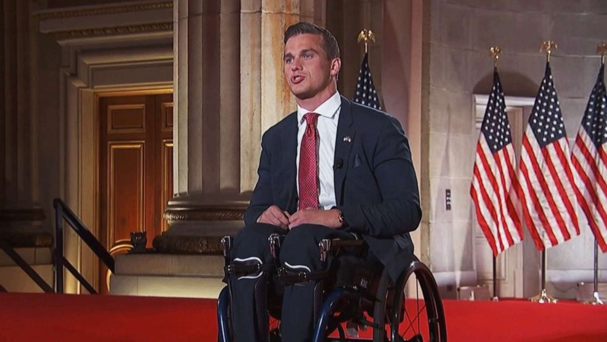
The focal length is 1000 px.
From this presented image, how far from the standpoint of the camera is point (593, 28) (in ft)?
37.9

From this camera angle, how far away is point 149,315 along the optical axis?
19.4 ft

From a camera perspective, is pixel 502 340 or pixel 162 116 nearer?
pixel 502 340

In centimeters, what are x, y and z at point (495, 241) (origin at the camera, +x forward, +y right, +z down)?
(1015, 194, 71)

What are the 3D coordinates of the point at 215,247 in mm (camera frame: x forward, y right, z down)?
(7957, -696, 604)

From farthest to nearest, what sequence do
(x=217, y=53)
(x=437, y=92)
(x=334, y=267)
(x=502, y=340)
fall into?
1. (x=437, y=92)
2. (x=217, y=53)
3. (x=502, y=340)
4. (x=334, y=267)

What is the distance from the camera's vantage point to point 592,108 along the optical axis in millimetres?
10156

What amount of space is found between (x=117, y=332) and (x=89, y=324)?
1.49ft

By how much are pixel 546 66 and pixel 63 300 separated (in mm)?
6194

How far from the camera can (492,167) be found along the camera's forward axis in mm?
10141

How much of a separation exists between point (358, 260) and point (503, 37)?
8.62 meters

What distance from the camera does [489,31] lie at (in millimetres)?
11211

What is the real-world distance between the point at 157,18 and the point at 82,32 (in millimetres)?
1060

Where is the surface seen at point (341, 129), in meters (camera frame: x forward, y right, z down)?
(3.30, 0.13, -0.14)

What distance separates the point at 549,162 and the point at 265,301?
7536mm

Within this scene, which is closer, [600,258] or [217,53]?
[217,53]

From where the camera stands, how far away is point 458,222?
35.9ft

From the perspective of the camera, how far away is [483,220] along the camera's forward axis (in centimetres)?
1010

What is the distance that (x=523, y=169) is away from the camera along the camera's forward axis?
1011cm

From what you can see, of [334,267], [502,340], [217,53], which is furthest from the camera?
[217,53]

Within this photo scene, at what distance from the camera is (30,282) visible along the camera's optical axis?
431 inches

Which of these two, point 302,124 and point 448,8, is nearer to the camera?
point 302,124

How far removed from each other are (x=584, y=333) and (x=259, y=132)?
3509 mm
